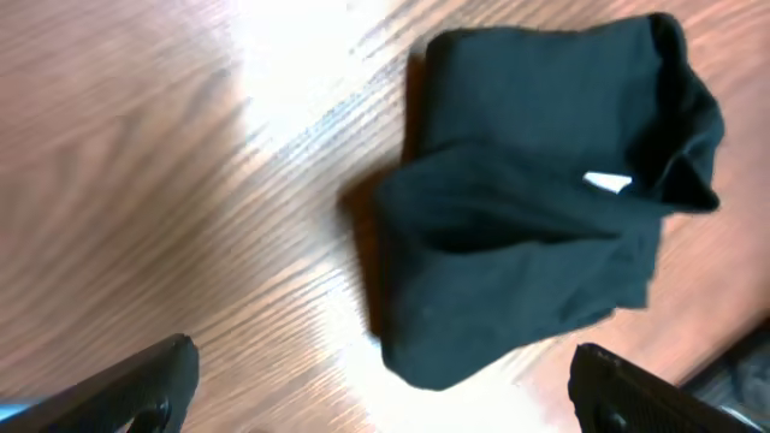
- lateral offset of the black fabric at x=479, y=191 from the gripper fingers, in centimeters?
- right: 5.6 centimeters
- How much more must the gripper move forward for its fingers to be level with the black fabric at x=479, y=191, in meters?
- 0.148 meters
